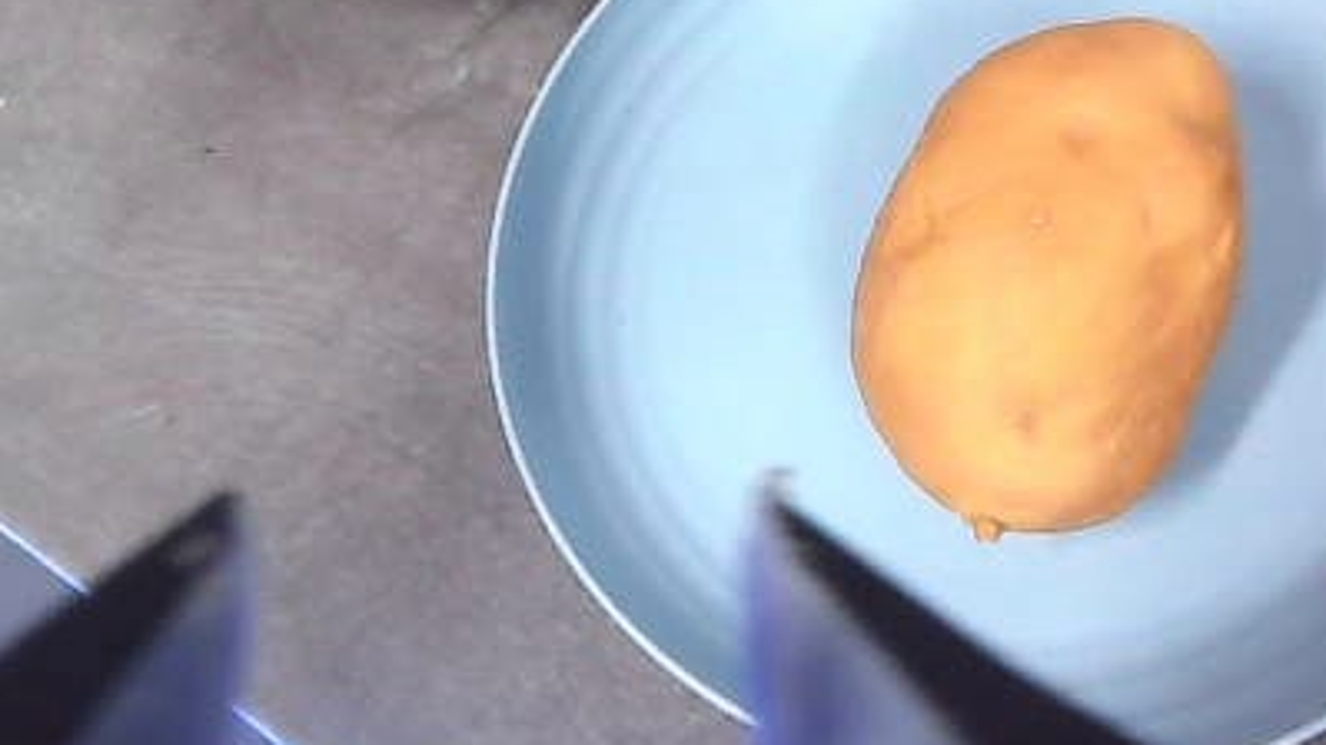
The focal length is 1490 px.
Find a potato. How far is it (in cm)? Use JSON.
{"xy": [1048, 274], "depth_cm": 24.4}
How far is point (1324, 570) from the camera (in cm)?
26.4
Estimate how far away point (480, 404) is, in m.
0.34
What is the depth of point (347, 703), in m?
0.33
